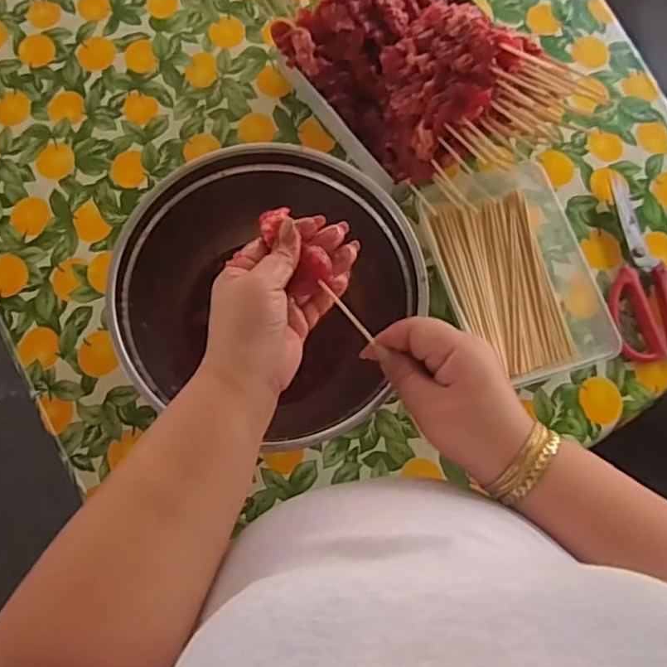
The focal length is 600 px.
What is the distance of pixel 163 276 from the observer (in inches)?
22.89

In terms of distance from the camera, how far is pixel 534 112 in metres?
0.728

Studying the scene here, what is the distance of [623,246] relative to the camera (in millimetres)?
705

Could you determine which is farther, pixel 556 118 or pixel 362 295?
pixel 556 118

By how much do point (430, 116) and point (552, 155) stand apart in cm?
20.8

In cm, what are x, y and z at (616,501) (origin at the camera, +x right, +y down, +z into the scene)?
(17.2, 10.1, 39.1)

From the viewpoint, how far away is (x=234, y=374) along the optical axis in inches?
15.24

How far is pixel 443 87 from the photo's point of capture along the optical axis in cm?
59.4

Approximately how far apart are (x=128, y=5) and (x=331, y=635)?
771 mm

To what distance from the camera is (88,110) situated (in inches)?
27.11

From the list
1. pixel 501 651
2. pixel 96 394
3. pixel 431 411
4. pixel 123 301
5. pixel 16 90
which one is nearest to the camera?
pixel 501 651

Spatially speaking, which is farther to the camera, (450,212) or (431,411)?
(450,212)

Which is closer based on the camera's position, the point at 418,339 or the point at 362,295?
the point at 418,339

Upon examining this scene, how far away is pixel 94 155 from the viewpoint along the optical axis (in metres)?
0.676

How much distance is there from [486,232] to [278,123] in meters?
0.277

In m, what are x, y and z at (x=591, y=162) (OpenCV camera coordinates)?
(0.306, -0.207, 0.734)

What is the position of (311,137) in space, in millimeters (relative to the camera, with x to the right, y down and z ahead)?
(-28, -238, 711)

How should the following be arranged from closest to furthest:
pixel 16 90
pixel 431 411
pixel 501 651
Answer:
pixel 501 651 < pixel 431 411 < pixel 16 90

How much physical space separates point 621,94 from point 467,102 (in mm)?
301

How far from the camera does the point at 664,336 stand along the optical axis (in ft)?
2.282

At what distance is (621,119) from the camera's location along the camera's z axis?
75.6 cm

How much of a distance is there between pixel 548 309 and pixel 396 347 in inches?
12.15

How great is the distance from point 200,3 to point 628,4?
88.1 cm
